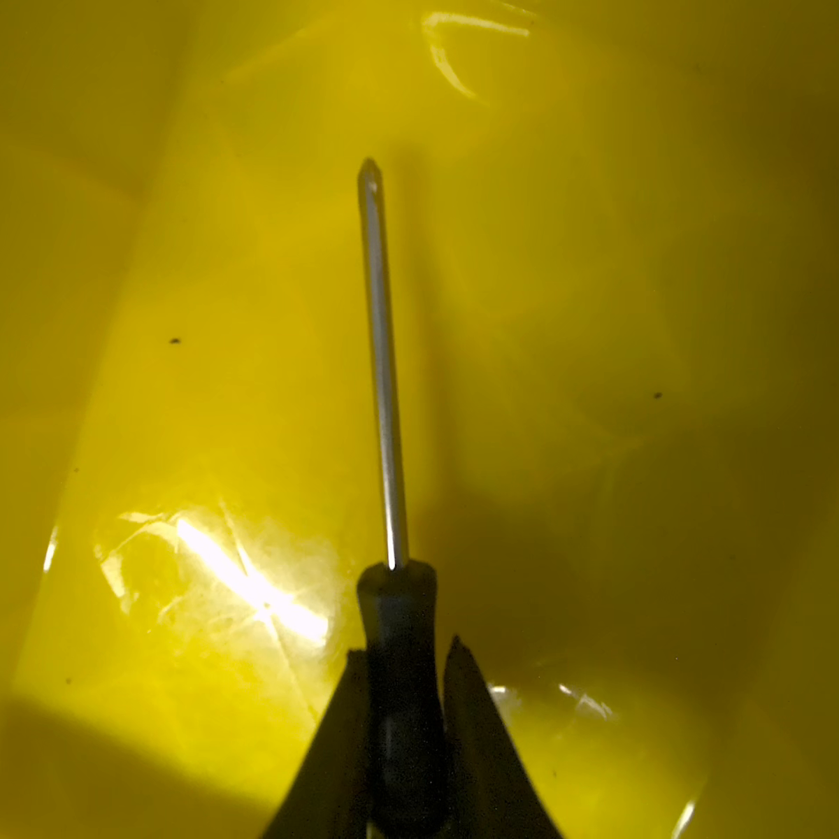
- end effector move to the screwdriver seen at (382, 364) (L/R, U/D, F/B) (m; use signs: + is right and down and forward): -0.01, -0.05, +0.03
